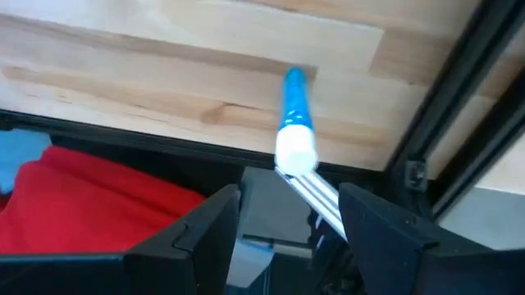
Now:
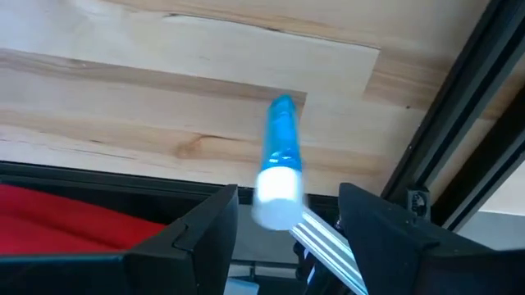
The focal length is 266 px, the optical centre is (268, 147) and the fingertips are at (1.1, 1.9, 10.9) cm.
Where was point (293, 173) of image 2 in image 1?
[307, 130]
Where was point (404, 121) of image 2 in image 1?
[407, 96]
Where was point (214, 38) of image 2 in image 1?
[238, 17]
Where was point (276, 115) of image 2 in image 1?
[289, 84]
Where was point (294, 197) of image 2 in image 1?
[309, 150]
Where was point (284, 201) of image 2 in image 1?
[300, 153]
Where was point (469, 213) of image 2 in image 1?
[466, 188]
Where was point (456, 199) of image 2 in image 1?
[454, 173]
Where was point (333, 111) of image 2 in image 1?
[342, 85]
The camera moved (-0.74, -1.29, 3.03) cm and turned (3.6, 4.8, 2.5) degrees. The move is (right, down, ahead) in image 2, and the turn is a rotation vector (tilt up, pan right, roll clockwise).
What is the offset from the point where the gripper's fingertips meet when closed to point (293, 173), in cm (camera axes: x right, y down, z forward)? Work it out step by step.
Match in image 1: (307, 130)
Lens distortion: small
Corrected for the turn = (307, 130) rotated by (-3.6, -4.8, -2.5) degrees = (284, 146)
Disparity in y = 146 - 173 = -27 px
Pixels from centre = 146 - 147 = -1 px
Depth = (focal length * move down - pixels from centre * move ahead) / disparity = (266 * (-1.29) - (-1) * 3.03) / (-27) = (-343.14 - (-3.03)) / (-27) = -340.11 / (-27) = 12.6 cm
Right of the camera = (x - centre x) * depth / focal length = (293 - 268) * 12.6 / 266 = 1.2 cm
Down from the camera = (y - centre y) * depth / focal length = (173 - 147) * 12.6 / 266 = 1.2 cm
Offset = (right, down, depth) - fingertips = (1.2, 1.2, 12.6) - (1.1, 1.9, 10.9) = (0.1, -0.7, 1.7) cm
Between the fingers? no
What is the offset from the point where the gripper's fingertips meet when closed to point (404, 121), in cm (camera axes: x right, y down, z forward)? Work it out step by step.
Match in image 1: (407, 96)
Lens distortion: small
Corrected for the turn = (407, 96) rotated by (-3.6, -4.8, -2.5) degrees = (377, 110)
Disparity in x = 377 - 404 = -27 px
Pixels from centre = 377 - 268 = 109 px
Depth = (focal length * move right - pixels from centre * move ahead) / disparity = (266 * (-0.74) - 109 * 3.03) / (-27) = (-196.84 - 330.27) / (-27) = -527.11 / (-27) = 19.5 cm
Right of the camera = (x - centre x) * depth / focal length = (404 - 268) * 19.5 / 266 = 10.0 cm
Down from the camera = (y - centre y) * depth / focal length = (121 - 147) * 19.5 / 266 = -1.9 cm
Offset = (right, down, depth) - fingertips = (10.0, -1.9, 19.5) - (1.1, 1.9, 10.9) = (8.9, -3.8, 8.6) cm
Between the fingers? no
